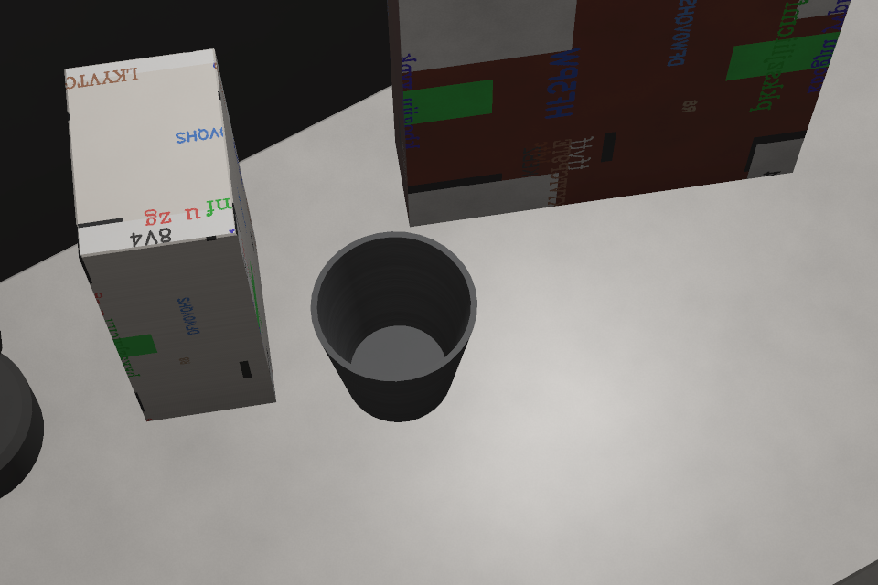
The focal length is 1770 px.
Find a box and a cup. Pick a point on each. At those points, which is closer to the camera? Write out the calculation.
Box: at (168, 232), depth ≈ 71.8 cm
Cup: at (394, 322), depth ≈ 88.6 cm
Compare the depths: 71.8 < 88.6
Answer: box
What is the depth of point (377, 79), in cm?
111.6
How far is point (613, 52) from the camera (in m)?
0.801
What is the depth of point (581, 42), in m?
0.789
